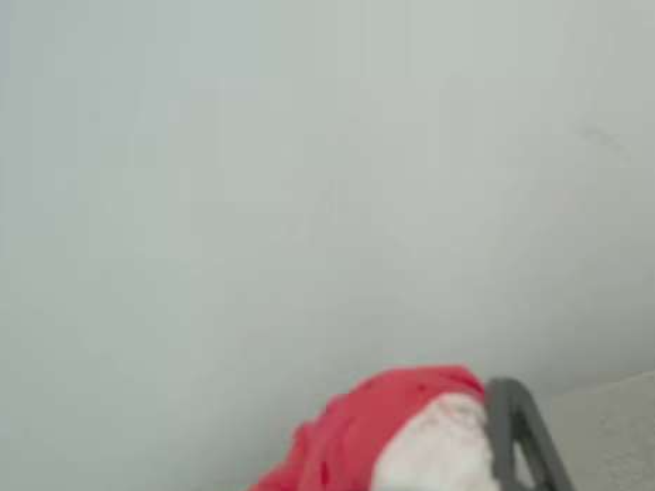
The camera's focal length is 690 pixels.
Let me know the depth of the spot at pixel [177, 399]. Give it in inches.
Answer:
25 inches.
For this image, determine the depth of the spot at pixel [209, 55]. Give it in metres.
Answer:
0.46 metres.
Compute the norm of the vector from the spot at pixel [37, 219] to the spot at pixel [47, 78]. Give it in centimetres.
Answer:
10 centimetres.
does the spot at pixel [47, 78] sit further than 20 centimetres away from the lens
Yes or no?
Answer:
Yes.
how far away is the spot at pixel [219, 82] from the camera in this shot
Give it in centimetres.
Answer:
47 centimetres.
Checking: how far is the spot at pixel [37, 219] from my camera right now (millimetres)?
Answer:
519 millimetres.
